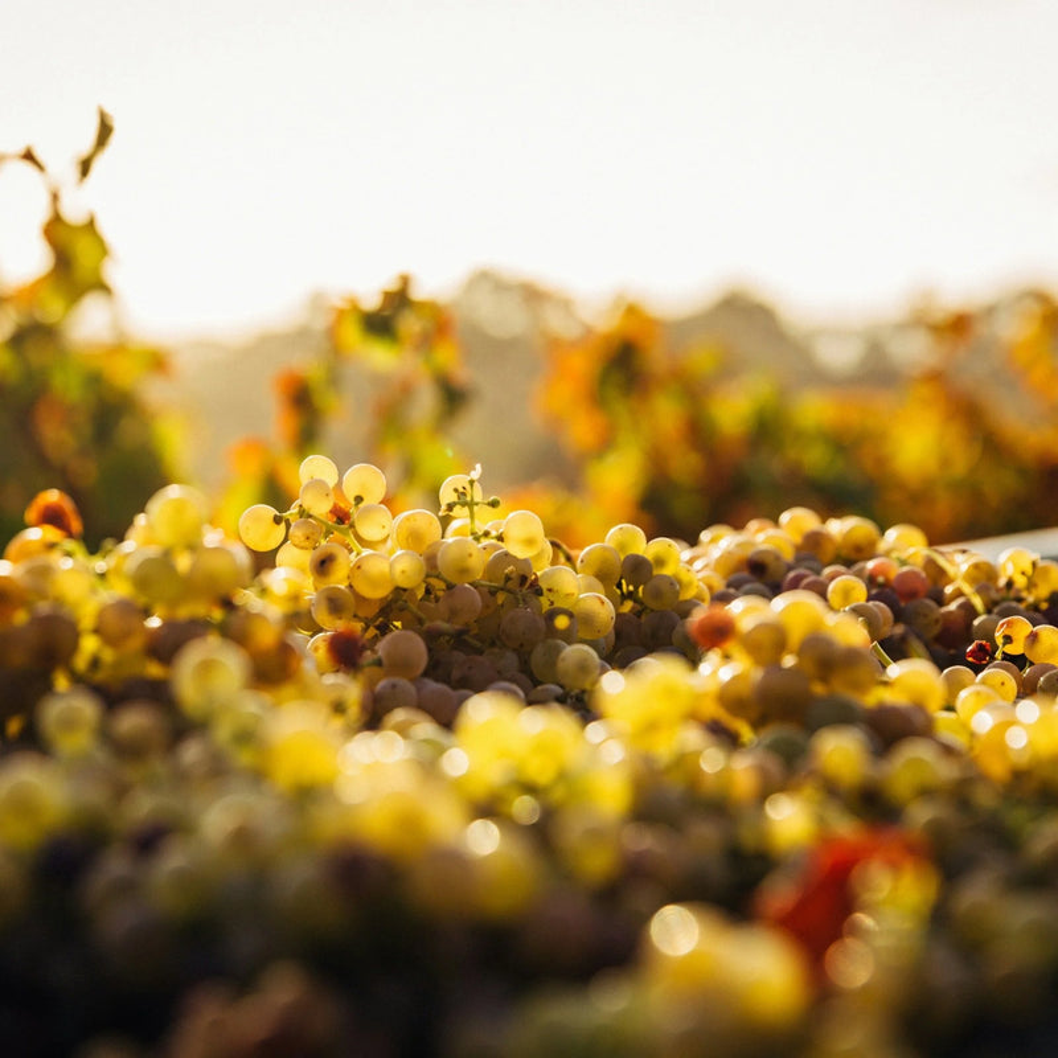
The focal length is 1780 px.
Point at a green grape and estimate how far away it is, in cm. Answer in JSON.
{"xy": [208, 675], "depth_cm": 31.7}
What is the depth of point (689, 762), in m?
0.321
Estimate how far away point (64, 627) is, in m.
0.345
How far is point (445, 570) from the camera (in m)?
0.437
